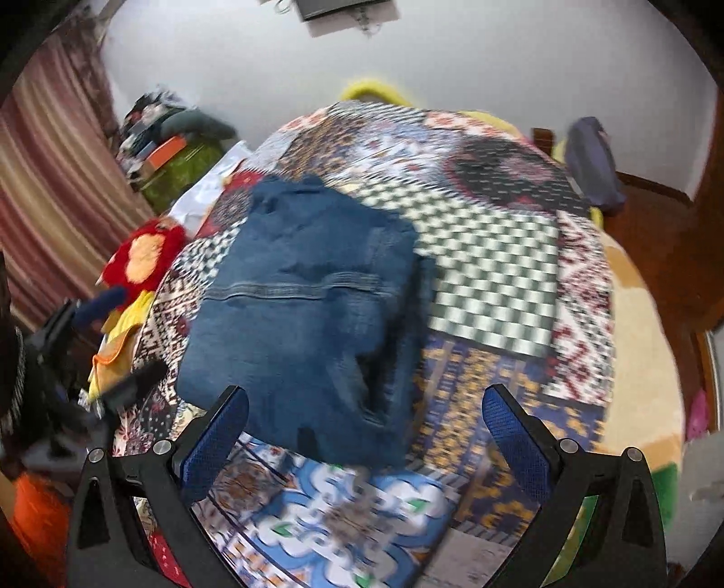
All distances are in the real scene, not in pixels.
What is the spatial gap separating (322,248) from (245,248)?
0.106m

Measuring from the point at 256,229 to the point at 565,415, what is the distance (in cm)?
35.3

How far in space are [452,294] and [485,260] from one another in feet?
0.193

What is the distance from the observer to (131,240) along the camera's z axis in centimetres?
58.2

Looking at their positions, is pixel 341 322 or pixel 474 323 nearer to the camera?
pixel 341 322

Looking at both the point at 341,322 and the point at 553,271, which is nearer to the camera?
the point at 341,322

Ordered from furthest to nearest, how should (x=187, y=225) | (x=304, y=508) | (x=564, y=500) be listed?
(x=187, y=225)
(x=304, y=508)
(x=564, y=500)

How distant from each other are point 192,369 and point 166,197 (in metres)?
1.662

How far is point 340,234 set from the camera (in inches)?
8.72

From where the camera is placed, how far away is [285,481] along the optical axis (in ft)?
0.672

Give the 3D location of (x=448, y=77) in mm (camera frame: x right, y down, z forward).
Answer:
(388, -1065, 935)

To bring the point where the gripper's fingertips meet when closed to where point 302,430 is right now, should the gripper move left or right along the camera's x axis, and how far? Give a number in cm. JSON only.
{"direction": "left", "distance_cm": 4.4}

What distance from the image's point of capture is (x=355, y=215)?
0.760 ft

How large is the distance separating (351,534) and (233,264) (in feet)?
0.914

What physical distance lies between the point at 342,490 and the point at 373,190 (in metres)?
0.355

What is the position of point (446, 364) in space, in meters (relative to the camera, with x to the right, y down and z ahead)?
(0.076, 0.056, 0.248)

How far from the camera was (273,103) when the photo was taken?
3.929 feet

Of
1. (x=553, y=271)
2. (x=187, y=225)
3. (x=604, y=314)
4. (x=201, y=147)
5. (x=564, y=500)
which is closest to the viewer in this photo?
(x=564, y=500)

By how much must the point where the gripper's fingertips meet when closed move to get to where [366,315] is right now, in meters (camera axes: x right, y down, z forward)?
(0.000, -0.030, 0.061)

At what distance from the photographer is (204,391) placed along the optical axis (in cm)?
21.1

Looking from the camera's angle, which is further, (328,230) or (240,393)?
(328,230)

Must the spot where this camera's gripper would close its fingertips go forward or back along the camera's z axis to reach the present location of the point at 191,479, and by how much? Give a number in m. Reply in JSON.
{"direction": "back", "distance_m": 0.072}

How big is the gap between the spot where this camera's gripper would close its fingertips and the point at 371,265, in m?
0.102

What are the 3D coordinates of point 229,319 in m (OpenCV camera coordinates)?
(-0.125, 0.013, 0.235)

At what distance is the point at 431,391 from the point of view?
23.9cm

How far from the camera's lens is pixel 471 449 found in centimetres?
20.0

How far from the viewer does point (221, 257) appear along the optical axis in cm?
45.1
